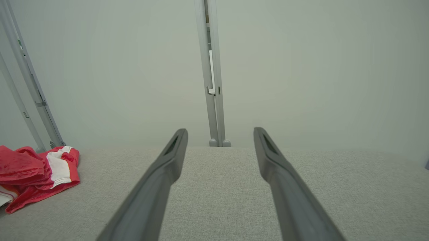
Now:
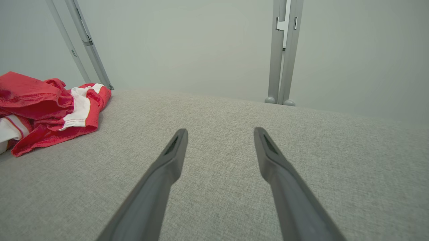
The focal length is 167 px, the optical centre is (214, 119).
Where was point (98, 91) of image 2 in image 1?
[69, 153]
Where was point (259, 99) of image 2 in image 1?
[205, 142]
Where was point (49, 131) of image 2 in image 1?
[36, 190]
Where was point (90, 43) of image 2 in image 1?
[43, 103]
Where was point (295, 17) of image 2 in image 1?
[219, 87]
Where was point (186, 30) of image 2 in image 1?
[141, 94]
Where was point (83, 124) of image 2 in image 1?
[69, 180]
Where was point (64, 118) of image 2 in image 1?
[52, 179]
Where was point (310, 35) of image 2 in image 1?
[229, 98]
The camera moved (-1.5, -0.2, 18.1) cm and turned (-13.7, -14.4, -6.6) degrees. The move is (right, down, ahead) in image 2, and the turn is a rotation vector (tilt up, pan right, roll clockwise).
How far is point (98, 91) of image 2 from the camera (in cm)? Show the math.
Same point in image 1: (69, 153)
Lens distortion: too large to triangulate
Estimated depth ~ 41.5 cm
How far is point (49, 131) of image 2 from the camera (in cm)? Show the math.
Same point in image 1: (36, 190)
Lens distortion: too large to triangulate
Estimated depth ~ 28.2 cm
